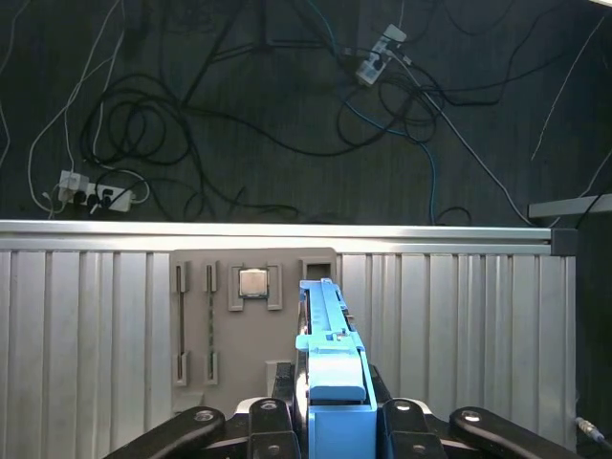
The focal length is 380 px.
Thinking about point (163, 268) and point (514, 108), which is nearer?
point (163, 268)

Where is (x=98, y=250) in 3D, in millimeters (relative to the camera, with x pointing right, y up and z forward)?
(-256, -20, 463)

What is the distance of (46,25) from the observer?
126.4cm

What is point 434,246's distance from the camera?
1.658ft

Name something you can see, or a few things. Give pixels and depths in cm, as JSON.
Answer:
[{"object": "disk", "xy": [322, 316], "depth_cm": 15.9}, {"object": "grey fixture plate", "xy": [253, 316], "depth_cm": 46.8}]

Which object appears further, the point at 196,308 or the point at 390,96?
the point at 390,96

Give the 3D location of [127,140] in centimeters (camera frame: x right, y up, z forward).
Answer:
(-60.4, 31.8, 127.4)

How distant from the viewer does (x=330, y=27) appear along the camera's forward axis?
4.372 feet

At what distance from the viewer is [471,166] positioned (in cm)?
138.7

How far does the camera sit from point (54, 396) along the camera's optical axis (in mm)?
455

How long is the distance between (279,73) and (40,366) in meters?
1.153

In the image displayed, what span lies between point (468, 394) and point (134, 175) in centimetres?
118.2

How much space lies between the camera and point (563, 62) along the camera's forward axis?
1.410 metres

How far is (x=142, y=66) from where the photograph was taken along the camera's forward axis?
4.205ft

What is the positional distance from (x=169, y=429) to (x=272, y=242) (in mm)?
386

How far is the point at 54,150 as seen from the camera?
49.32 inches

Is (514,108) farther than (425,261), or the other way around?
(514,108)

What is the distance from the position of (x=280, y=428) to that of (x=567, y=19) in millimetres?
1855
